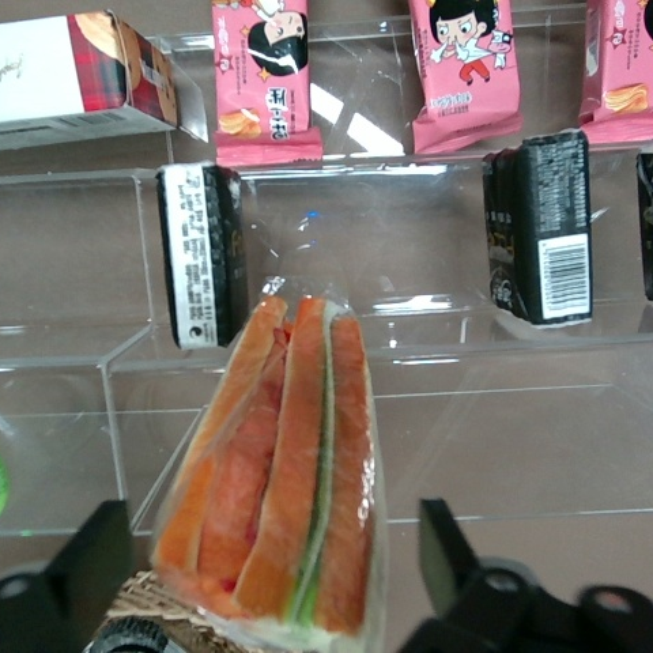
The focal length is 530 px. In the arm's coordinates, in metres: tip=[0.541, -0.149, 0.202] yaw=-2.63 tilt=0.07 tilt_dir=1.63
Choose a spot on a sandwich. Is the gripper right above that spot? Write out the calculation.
Sandwich: at (278, 476)
Spot straight below the gripper: (279, 507)
Offset right in the picture ~ 0.001 m
Offset up in the picture ~ 0.019 m
Picture right, in the arm's axes = (cos(yaw), sin(yaw)) = (cos(-2.63), sin(-2.63)) = (-0.872, -0.490)
Picture up, in the arm's axes = (-sin(yaw), cos(yaw)) = (0.490, -0.872)
Move = offset right * picture right + offset up * picture up = 0.001 * (-0.872, -0.490) + 0.019 * (0.490, -0.872) = (0.008, -0.017) m
New position = tip + move = (0.541, -0.149) + (0.008, -0.017) = (0.549, -0.166) m
Length of the move = sqrt(0.008**2 + (-0.017)**2) = 0.019 m
Lined up (within 0.02 m)? 0.019 < 0.02, so yes
